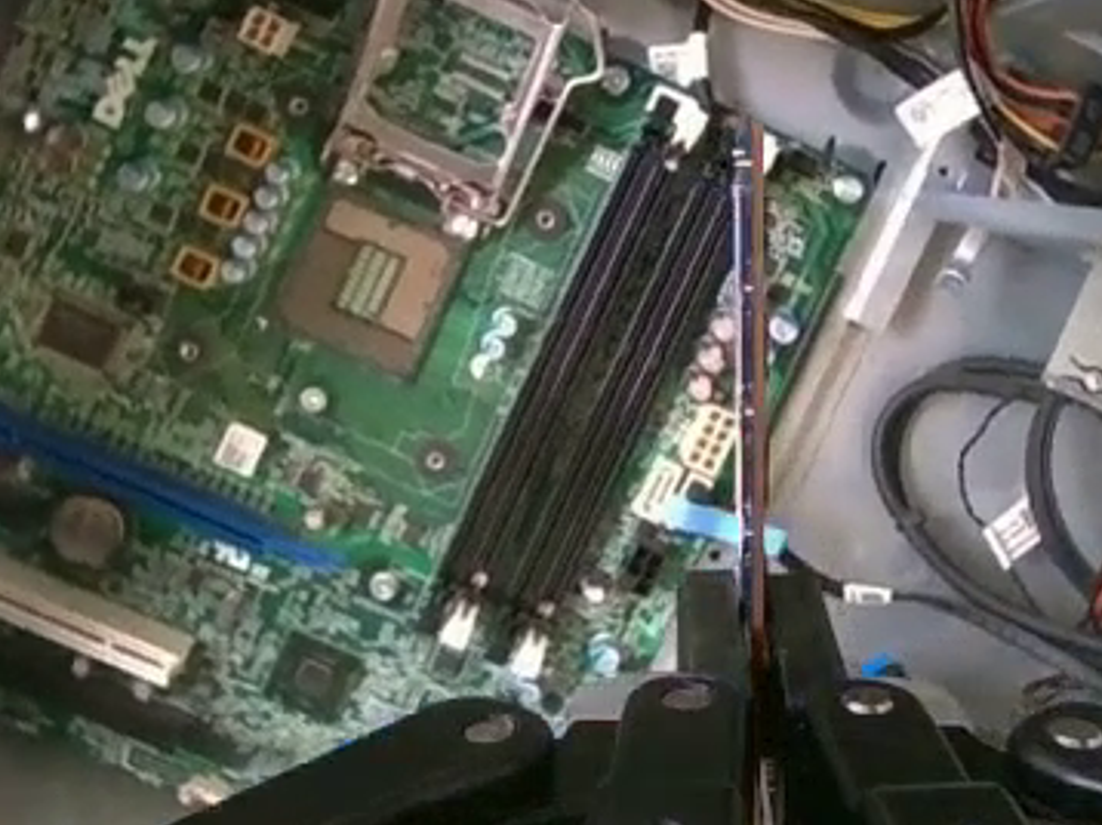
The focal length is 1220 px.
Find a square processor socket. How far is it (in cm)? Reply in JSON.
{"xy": [367, 284], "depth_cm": 33.8}
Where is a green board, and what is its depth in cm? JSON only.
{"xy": [155, 127], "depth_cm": 33.2}
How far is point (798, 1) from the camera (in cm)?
33.6
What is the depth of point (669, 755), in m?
0.104
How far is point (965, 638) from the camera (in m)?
0.367
